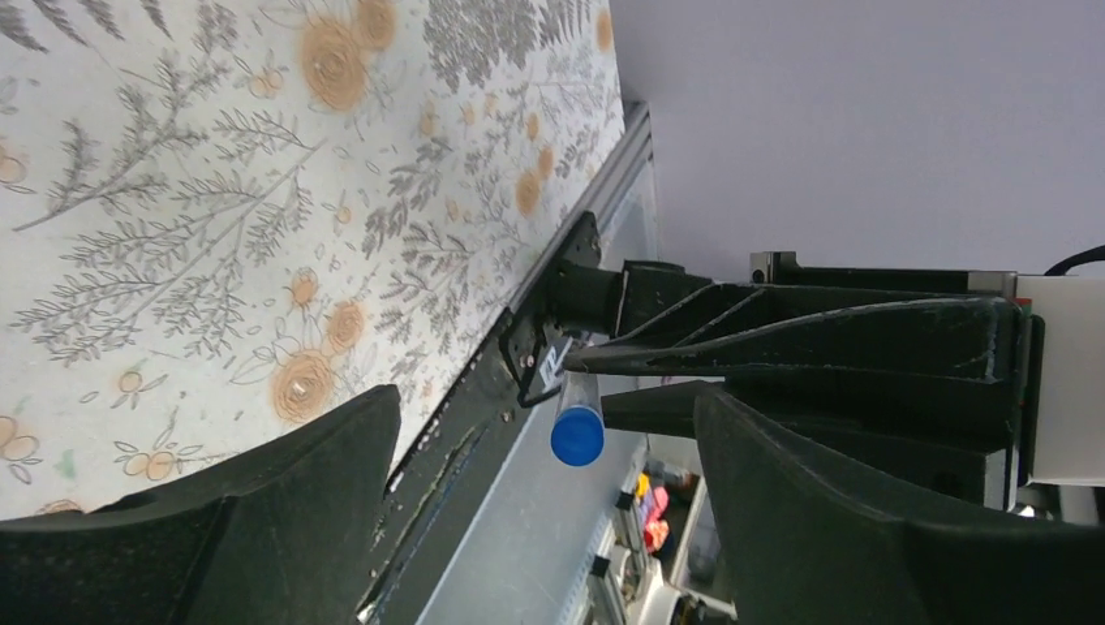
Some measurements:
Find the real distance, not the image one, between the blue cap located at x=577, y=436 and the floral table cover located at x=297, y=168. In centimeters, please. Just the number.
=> 22.5
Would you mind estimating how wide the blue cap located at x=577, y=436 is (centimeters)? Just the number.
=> 1.3
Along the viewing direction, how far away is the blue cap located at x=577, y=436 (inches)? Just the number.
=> 5.3
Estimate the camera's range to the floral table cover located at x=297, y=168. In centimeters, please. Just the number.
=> 28.2
